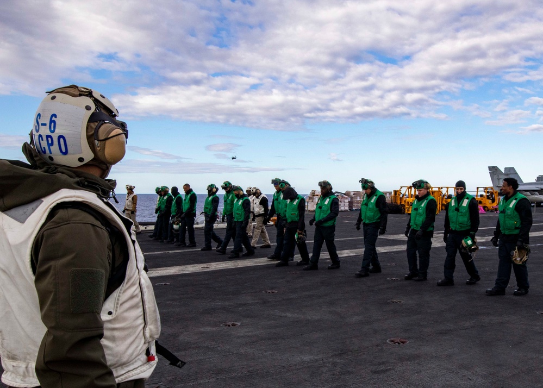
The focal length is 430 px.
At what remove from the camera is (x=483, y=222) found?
22969 mm

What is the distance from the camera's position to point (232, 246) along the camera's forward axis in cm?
1540

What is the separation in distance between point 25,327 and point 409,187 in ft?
106

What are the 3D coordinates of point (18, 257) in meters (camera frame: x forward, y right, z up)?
(1.53, -0.89, -0.22)

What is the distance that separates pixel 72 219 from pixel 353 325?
492 cm

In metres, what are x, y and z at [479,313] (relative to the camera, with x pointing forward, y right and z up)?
(6.46, 3.09, -1.77)

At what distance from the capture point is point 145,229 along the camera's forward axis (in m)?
21.1

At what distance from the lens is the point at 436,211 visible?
9492mm

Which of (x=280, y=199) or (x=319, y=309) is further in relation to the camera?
(x=280, y=199)

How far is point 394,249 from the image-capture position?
13609mm

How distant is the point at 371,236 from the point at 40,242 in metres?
8.89

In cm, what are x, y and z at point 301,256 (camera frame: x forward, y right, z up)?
(1109, 78, -159)

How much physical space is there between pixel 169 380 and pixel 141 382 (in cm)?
259

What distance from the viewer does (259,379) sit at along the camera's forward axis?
408 cm

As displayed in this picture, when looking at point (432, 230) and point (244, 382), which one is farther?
point (432, 230)

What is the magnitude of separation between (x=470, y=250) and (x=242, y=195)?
21.5ft

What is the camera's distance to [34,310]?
5.14ft

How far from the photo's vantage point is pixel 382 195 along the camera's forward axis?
998 centimetres

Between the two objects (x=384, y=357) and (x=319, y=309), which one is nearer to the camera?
(x=384, y=357)

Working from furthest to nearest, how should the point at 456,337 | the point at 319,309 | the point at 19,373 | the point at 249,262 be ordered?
the point at 249,262, the point at 319,309, the point at 456,337, the point at 19,373

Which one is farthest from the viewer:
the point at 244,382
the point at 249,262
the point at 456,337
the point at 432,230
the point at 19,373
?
the point at 249,262

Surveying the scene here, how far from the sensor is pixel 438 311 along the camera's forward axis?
6.54 m

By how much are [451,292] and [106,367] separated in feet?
24.9
